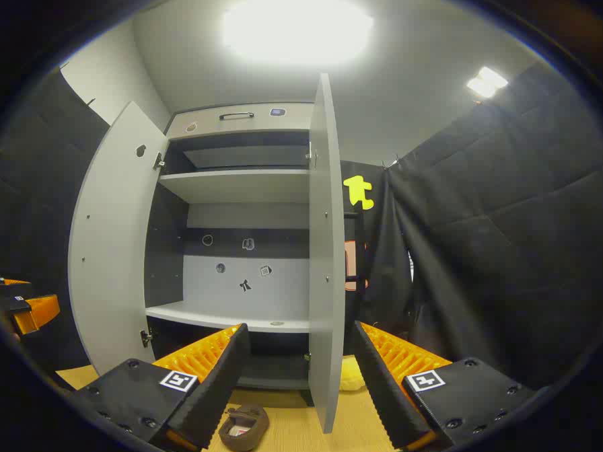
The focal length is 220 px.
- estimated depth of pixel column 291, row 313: 0.642 metres
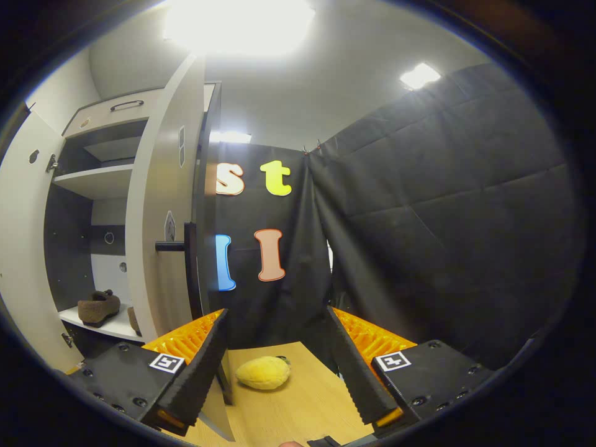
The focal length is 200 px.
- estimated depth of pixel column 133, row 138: 0.424 metres
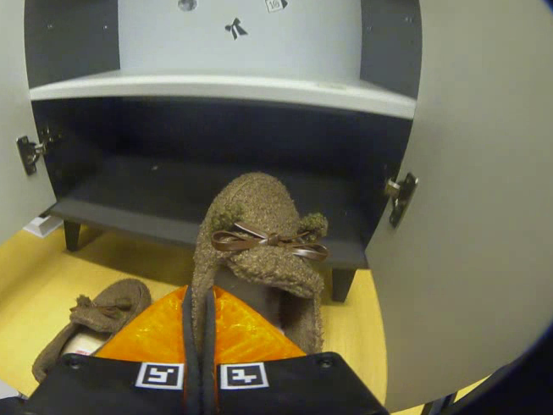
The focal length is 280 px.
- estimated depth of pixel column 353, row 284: 0.416 metres
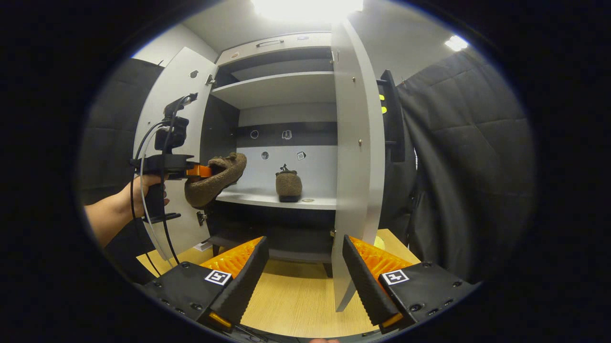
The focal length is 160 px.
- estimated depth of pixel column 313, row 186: 0.686 metres
